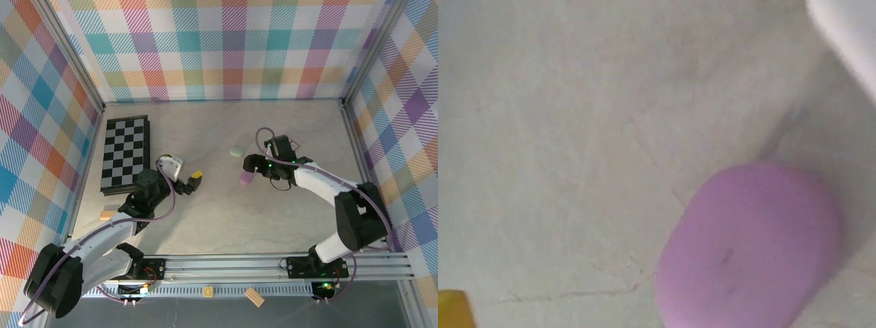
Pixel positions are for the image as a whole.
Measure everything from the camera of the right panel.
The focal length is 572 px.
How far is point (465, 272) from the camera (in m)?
0.247
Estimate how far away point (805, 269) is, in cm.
14.7
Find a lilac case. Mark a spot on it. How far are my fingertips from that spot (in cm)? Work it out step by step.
Where the fingertips would meet: pixel (715, 319), depth: about 9.3 cm
Lilac case: pixel (750, 260), depth: about 15.0 cm
Forward = object depth - fingertip depth = 15.0 - 9.3 = 5.7 cm
Right of the fingertips: about 1.0 cm
Down from the fingertips: about 0.6 cm
Total distance = sqrt(forward^2 + right^2 + down^2) = sqrt(5.7^2 + 1.0^2 + 0.6^2) = 5.8 cm
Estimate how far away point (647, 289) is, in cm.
19.7
